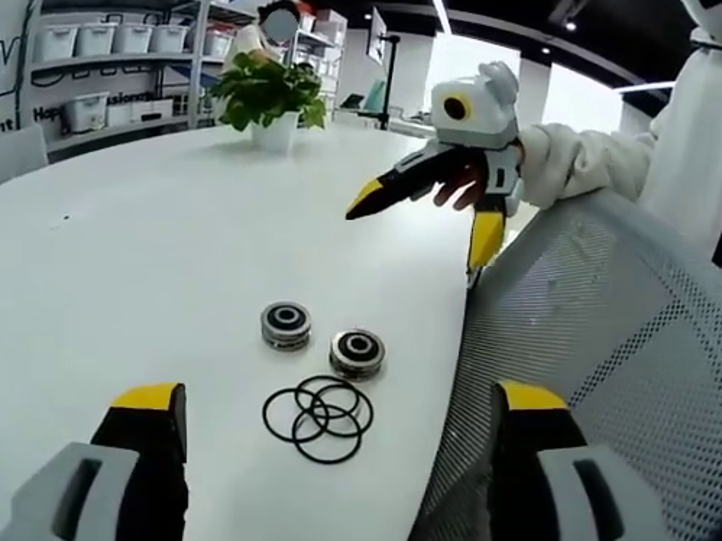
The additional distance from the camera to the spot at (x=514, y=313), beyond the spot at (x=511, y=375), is 5cm.
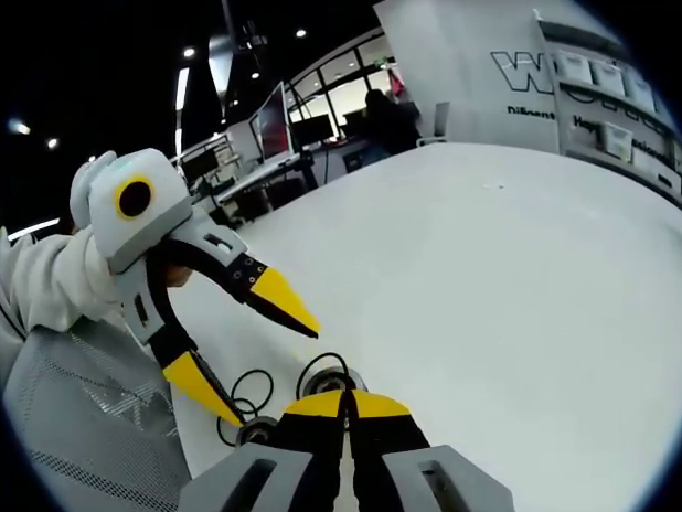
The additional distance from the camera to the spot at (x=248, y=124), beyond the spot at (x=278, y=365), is 398cm.
